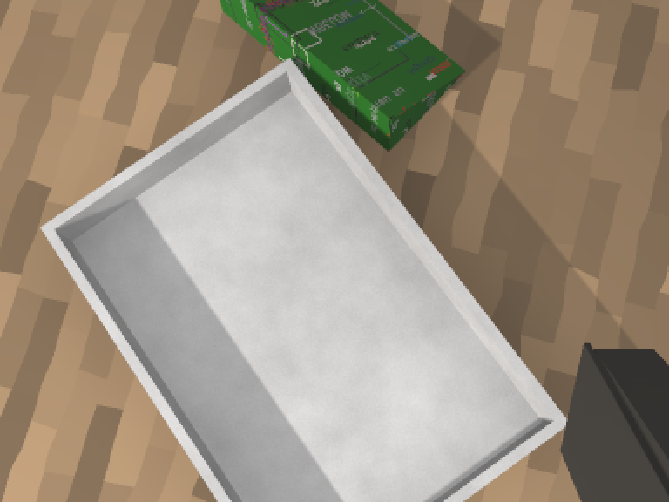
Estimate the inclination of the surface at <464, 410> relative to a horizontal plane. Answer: Roughly 0°
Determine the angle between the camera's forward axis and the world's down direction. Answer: Roughly 15°
